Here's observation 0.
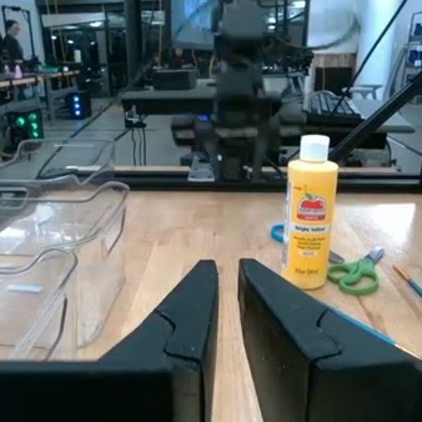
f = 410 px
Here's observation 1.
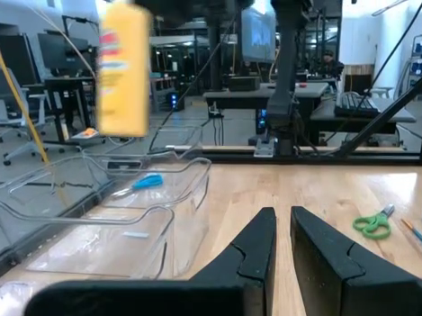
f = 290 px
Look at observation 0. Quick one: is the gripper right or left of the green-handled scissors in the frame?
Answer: left
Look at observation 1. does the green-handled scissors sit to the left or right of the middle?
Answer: right
